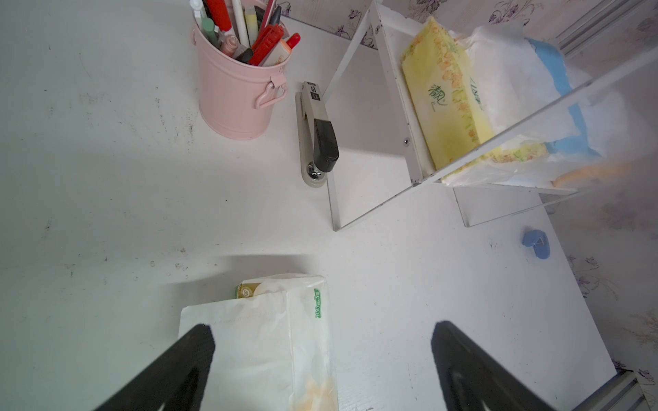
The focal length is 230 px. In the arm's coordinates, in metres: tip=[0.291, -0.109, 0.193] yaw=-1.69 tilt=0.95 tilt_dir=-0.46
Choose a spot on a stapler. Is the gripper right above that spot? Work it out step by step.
Stapler: pixel (318, 146)
Where the gripper would land: (263, 320)
Gap right in the image ≈ 0.049 m
Gap up in the image ≈ 0.185 m
Image right, in the arm's axes = (cos(yaw), sin(yaw)) = (cos(-1.69), sin(-1.69)) = (-0.119, -0.993)
Image up, in the arm's axes = (-sin(yaw), cos(yaw)) = (0.993, -0.119)
Move = gap right · image right + gap up · image up = 0.049 · (-0.119, -0.993) + 0.185 · (0.993, -0.119) = (0.178, -0.071) m
Goal = tip + move = (0.291, -0.109) + (0.178, -0.071) = (0.469, -0.180) m
Distance to move = √(0.178² + (-0.071)²) = 0.192 m
Lined up (within 0.02 m)? 0.192 ≥ 0.02, so no
